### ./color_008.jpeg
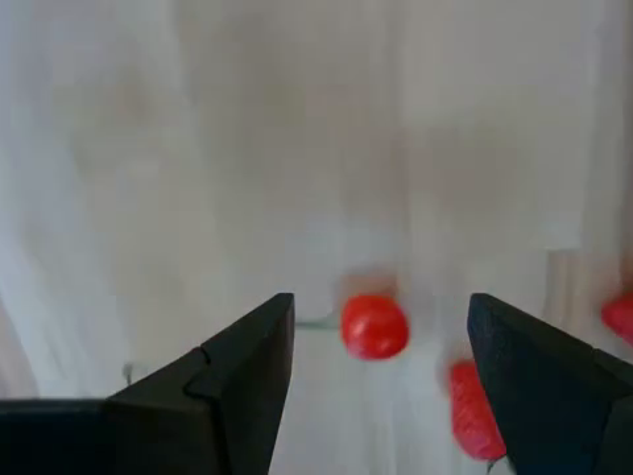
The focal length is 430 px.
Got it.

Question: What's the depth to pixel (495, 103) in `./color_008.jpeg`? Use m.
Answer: 0.134

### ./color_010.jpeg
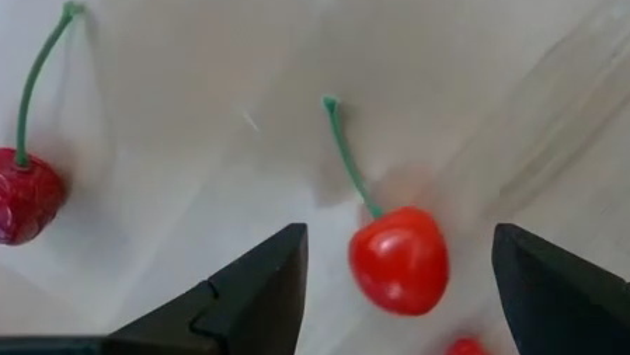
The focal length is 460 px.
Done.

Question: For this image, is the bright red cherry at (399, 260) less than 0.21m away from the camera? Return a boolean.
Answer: true

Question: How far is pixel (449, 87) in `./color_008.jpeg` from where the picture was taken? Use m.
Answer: 0.134

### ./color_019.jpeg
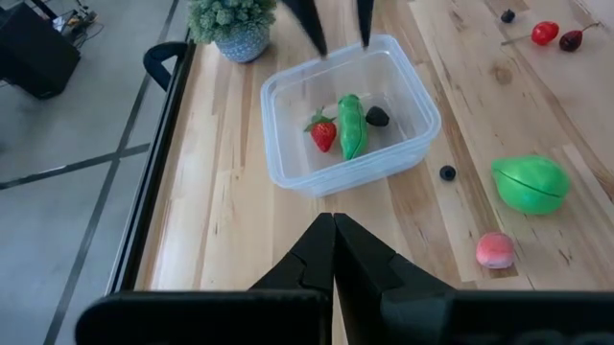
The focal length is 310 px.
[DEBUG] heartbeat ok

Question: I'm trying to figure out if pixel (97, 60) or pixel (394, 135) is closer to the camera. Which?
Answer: pixel (394, 135)

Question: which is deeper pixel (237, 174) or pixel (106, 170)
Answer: pixel (106, 170)

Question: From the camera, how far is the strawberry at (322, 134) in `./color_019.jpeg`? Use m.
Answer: 0.365

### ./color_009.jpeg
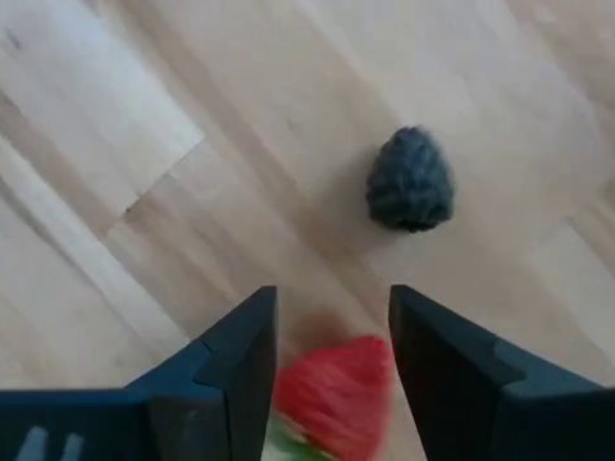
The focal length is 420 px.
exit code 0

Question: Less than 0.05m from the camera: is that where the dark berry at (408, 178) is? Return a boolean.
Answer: false

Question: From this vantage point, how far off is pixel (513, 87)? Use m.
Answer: 0.124

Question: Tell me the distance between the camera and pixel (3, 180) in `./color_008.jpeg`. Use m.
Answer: 0.153

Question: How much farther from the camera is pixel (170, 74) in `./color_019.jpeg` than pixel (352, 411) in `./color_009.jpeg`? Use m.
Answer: 0.508

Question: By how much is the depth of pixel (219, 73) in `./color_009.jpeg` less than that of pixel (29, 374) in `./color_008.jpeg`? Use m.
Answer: 0.059

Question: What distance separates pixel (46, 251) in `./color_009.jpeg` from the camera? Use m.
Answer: 0.126

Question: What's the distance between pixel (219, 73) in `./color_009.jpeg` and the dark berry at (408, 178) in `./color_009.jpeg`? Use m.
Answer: 0.064

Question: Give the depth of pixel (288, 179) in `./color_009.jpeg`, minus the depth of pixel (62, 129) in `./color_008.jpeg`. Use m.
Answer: -0.021

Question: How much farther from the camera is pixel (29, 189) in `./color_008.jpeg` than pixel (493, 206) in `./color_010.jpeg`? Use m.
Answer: 0.044

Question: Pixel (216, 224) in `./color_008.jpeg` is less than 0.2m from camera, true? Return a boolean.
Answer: true

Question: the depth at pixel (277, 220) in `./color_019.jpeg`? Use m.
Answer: 0.350

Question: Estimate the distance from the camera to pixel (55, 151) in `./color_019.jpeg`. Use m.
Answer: 2.490

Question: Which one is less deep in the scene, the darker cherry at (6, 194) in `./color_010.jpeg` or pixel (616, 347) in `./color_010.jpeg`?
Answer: pixel (616, 347) in `./color_010.jpeg`

